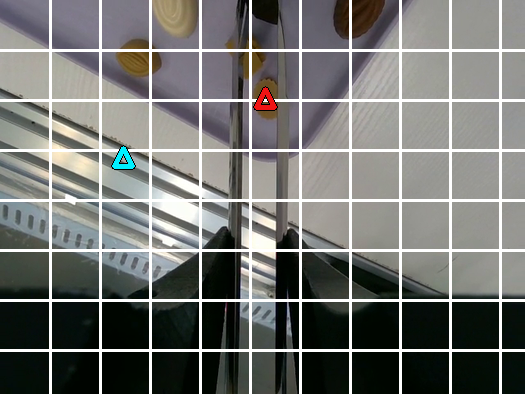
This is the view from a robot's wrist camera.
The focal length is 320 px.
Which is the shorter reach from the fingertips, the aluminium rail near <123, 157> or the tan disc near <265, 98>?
tan disc

